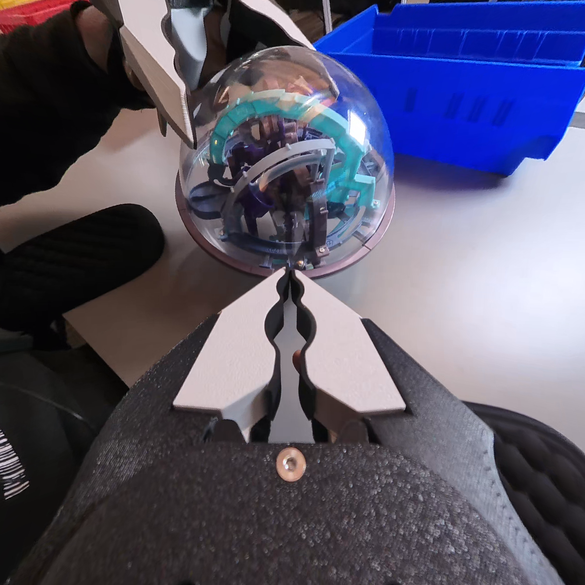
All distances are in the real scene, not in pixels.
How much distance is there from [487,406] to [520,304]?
0.331 feet

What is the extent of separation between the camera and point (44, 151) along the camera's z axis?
0.818 feet

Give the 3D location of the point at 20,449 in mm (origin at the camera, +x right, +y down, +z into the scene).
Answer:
(-150, 87, 135)

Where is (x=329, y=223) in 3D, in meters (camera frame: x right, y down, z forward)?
(0.023, -0.043, 0.155)

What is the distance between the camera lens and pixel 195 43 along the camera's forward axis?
7.10 inches

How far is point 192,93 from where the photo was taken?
0.206 m

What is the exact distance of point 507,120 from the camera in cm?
25.1

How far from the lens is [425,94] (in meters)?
0.270

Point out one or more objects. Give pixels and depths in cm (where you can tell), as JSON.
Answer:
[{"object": "small silver ball", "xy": [299, 263]}, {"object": "blue bin", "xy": [468, 95], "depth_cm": 25.1}]

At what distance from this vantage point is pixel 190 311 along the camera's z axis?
0.780 feet

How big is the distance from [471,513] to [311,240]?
0.423 feet

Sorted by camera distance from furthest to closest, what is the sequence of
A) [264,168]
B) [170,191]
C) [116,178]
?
[116,178]
[170,191]
[264,168]

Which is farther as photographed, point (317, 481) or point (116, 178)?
point (116, 178)

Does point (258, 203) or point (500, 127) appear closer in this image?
point (258, 203)

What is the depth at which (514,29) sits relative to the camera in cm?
32.6

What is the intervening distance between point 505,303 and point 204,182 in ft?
0.827

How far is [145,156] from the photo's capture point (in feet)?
1.361

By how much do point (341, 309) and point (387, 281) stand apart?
15.0 centimetres
